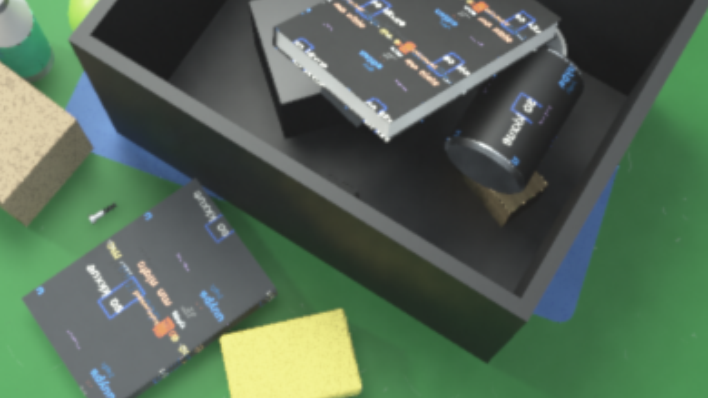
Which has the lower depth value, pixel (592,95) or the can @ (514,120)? the can @ (514,120)
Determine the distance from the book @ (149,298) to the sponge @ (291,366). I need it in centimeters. approximately 13.8 cm
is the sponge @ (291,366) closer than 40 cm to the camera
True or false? false
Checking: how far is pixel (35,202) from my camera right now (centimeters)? approximately 104.9 cm
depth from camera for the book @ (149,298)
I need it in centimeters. approximately 102.6 cm
